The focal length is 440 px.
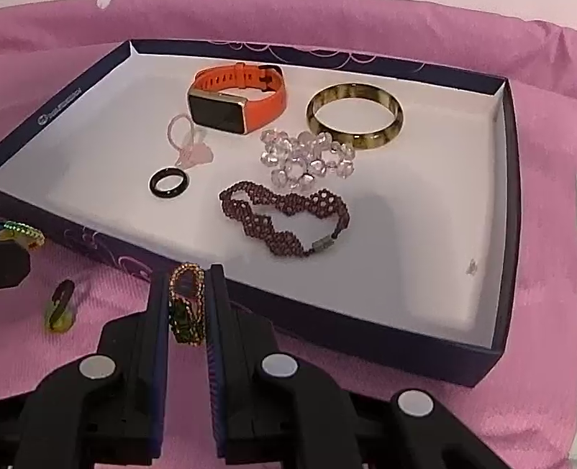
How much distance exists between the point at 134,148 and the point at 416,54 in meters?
0.226

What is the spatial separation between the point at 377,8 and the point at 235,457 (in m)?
0.331

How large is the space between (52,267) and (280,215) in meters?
0.123

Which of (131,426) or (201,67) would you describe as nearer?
(131,426)

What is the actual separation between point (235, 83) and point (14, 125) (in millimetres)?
188

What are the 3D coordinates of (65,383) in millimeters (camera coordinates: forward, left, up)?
(71, 39, -29)

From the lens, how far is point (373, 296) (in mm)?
192

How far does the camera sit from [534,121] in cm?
25.2

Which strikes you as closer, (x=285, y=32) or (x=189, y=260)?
(x=189, y=260)

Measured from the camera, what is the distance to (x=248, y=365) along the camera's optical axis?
87 mm

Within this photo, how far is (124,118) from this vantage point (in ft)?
0.968

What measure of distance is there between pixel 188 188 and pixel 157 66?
0.150 m

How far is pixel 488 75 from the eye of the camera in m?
0.246

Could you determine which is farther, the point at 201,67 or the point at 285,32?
the point at 285,32

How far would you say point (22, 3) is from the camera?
1.472 ft

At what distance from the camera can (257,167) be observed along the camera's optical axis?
24.9 cm

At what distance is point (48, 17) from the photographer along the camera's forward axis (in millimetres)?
421

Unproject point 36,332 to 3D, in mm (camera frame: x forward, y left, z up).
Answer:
(182, 117, -51)

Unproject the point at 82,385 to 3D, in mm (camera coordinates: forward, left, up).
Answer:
(71, 36, -29)

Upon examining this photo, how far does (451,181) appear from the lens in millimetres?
232

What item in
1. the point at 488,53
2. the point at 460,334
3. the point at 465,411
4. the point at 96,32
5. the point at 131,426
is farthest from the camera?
the point at 96,32

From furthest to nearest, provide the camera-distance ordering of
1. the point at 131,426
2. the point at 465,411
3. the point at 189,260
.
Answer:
1. the point at 189,260
2. the point at 465,411
3. the point at 131,426

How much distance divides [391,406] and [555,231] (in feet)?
0.591
